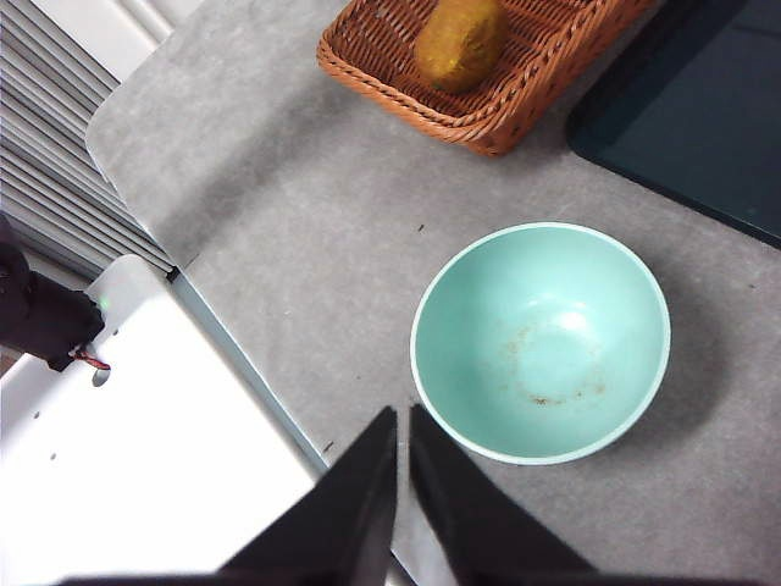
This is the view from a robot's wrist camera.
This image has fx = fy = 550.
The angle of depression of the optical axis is 54°.
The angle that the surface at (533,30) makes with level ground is 1°.
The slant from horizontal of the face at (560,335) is 4°.
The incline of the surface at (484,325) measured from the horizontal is 59°.
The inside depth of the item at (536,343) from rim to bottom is 5 cm.
